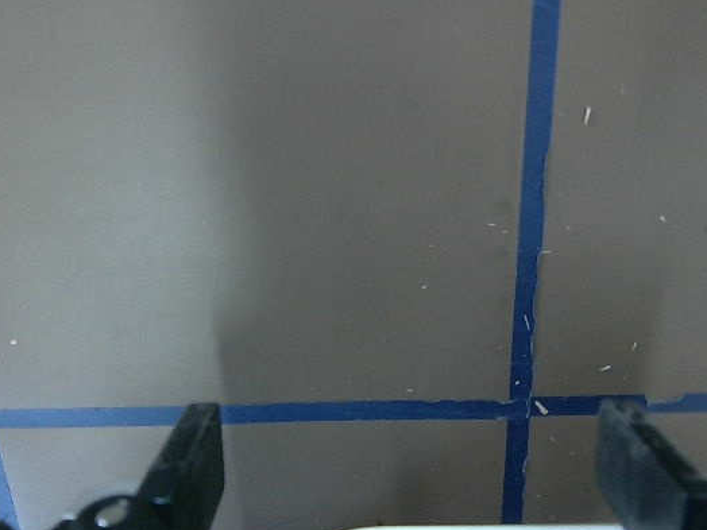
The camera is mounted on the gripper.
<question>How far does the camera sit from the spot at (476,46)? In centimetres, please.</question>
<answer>approx. 22.4 cm</answer>
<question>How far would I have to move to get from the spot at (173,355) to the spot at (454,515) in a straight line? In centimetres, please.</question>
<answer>approx. 14.8 cm</answer>
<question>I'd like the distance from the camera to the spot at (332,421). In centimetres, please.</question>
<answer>approx. 28.0 cm</answer>
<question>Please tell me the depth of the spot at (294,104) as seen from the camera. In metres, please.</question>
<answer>approx. 0.233 m</answer>
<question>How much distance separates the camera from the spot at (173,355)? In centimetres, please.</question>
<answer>approx. 27.1 cm</answer>
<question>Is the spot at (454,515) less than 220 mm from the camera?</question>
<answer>no</answer>
